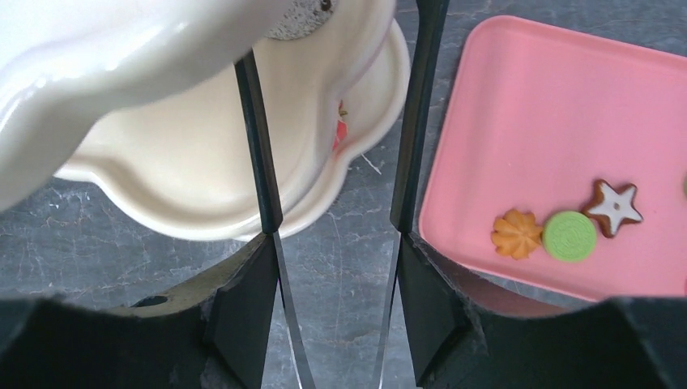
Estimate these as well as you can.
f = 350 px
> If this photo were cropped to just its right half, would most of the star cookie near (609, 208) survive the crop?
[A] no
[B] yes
B
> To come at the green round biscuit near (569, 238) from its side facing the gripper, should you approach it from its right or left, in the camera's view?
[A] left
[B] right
A
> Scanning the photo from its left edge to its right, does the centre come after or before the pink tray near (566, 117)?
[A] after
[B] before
B
